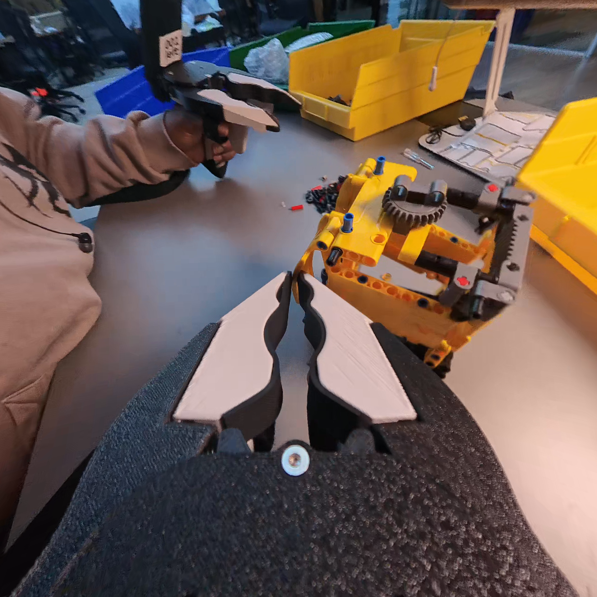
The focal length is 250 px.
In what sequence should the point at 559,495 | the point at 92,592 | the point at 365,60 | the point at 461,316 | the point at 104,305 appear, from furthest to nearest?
the point at 365,60, the point at 104,305, the point at 559,495, the point at 461,316, the point at 92,592

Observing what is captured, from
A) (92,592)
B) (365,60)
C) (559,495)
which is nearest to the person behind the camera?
(92,592)

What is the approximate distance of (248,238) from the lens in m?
0.312

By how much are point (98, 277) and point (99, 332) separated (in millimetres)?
89

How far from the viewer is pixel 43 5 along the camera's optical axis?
3.749 meters

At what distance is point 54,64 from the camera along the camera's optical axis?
143.87 inches

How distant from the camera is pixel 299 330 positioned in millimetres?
222

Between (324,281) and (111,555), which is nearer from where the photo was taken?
(111,555)

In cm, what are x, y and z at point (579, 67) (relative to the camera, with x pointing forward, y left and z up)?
(232.2, -260.1, 213.7)

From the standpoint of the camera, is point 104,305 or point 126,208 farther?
point 126,208

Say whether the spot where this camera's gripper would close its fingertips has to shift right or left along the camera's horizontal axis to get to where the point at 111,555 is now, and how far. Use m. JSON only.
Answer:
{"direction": "left", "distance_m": 0.030}

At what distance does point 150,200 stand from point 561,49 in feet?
14.955

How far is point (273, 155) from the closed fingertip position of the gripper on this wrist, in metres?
0.386

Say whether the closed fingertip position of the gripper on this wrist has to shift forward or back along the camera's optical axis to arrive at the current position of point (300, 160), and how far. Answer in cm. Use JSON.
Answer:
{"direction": "forward", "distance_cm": 27.0}

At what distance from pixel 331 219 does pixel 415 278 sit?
0.151 meters

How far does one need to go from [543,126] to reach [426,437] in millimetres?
489

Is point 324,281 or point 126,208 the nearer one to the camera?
point 324,281

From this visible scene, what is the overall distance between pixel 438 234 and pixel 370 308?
2.32 inches

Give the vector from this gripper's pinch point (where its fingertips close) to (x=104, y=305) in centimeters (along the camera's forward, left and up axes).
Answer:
(11.9, 21.1, -2.2)

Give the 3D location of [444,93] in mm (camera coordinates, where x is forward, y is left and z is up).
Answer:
(459, -267, 375)

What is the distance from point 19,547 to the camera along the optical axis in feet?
0.460

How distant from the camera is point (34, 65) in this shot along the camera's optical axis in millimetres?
3142

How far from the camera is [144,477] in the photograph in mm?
52

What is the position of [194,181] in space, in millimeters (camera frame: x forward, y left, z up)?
(426, 177, 199)

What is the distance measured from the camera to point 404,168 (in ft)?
0.490

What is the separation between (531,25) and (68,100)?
21.768ft

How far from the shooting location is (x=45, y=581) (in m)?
0.040
